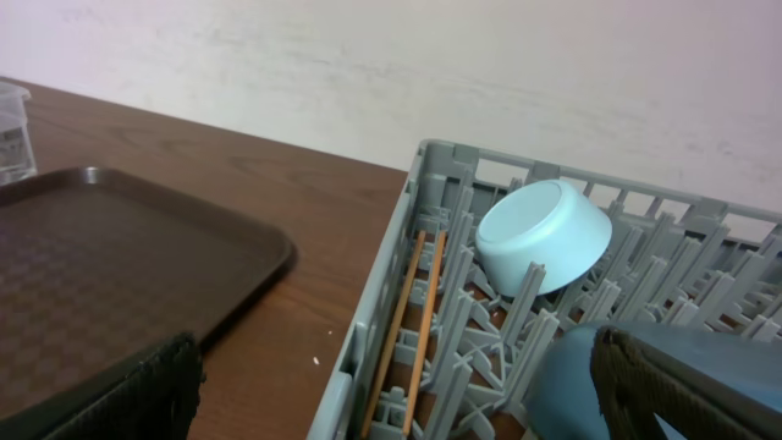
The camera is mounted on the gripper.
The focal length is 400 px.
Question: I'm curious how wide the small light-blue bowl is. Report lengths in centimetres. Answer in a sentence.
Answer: For the small light-blue bowl, the width is 10.5 cm.

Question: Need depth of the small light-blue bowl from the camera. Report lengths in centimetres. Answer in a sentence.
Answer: The distance from the camera to the small light-blue bowl is 30.7 cm.

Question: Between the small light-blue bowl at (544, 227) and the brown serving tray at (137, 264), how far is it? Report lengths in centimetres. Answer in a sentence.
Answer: Going straight from the brown serving tray at (137, 264) to the small light-blue bowl at (544, 227) covers 34.9 cm.

